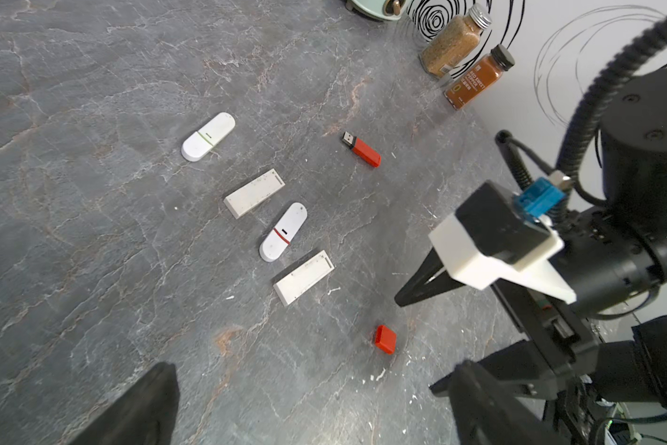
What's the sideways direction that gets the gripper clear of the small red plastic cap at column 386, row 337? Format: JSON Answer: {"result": "left"}
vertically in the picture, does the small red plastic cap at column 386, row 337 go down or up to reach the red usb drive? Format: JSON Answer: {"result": "up"}
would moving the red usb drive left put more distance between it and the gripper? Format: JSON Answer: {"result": false}
